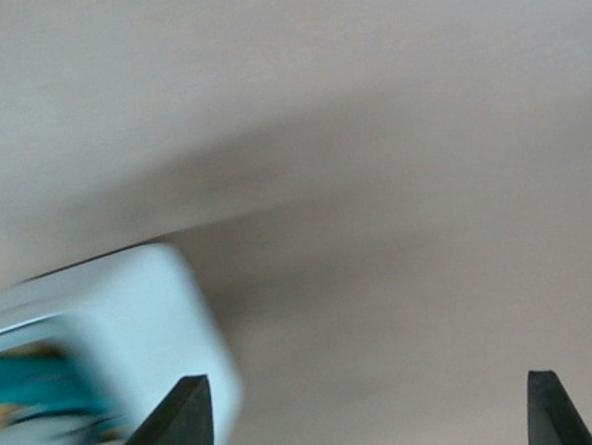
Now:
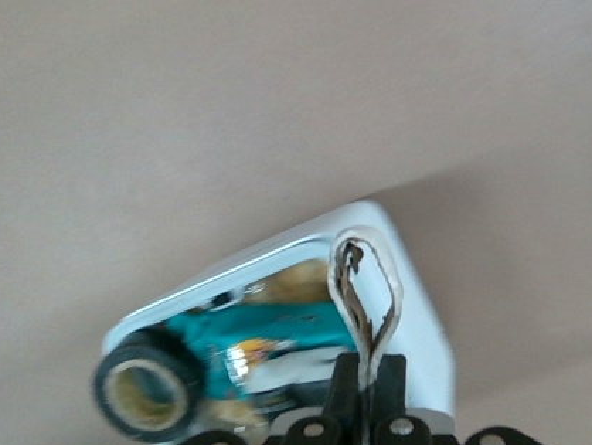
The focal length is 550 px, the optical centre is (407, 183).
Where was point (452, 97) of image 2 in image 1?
[246, 151]
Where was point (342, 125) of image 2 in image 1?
[134, 167]
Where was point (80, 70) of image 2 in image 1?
out of view
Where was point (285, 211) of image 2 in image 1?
[76, 245]
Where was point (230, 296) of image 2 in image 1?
out of view
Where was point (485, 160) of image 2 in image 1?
[277, 214]
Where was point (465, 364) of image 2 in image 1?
[255, 395]
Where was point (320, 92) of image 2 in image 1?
[112, 133]
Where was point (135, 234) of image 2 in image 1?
out of view
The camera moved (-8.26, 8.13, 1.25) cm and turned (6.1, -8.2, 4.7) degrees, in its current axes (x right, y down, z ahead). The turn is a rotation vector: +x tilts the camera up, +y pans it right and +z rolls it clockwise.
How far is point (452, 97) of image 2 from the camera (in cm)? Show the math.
Match in image 1: (246, 151)
Lens distortion: small
Without the rotation = (246, 151) rotated by (-6.1, 8.2, -4.7) degrees = (329, 219)
Shift in x = 329 - 452 = -123 px
Pixels from centre = 329 - 407 = -78 px
Depth = (focal length * move right - pixels from centre * move ahead) / shift = (550 * (-8.26) - (-78) * 1.25) / (-123) = (-4543 - (-97.5)) / (-123) = -4445.5 / (-123) = 36.1 cm
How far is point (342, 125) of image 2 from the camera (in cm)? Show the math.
Match in image 1: (134, 167)
Lens distortion: small
Without the rotation = (134, 167) rotated by (-6.1, 8.2, -4.7) degrees = (227, 243)
Shift in y = 243 - 125 = 118 px
Pixels from centre = 243 - 183 = 60 px
Depth = (focal length * move down - pixels from centre * move ahead) / shift = (550 * 8.13 - 60 * 1.25) / 118 = (4471.5 - 75) / 118 = 4396.5 / 118 = 37.3 cm
